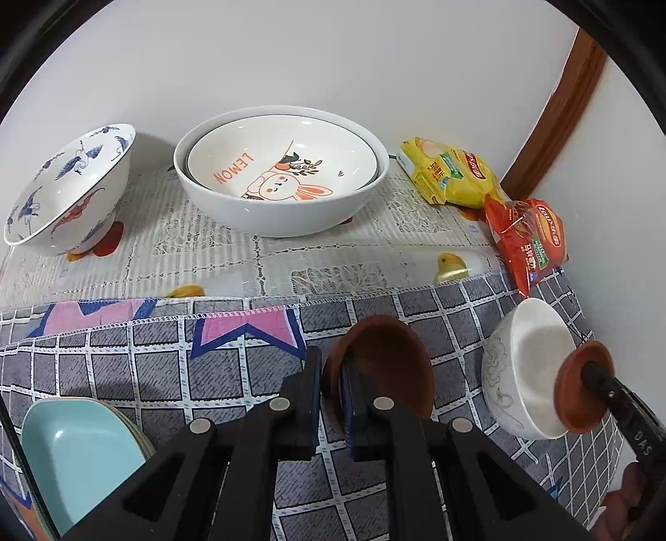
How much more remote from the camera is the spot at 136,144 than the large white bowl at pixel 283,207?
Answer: approximately 5.9cm
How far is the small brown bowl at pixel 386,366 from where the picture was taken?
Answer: approximately 13.0cm
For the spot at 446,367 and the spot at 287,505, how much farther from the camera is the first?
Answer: approximately 7.0cm
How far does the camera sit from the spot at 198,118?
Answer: approximately 22.9cm
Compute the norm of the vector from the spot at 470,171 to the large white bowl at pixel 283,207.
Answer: approximately 29.4cm
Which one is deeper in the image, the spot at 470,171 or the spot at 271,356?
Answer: the spot at 470,171
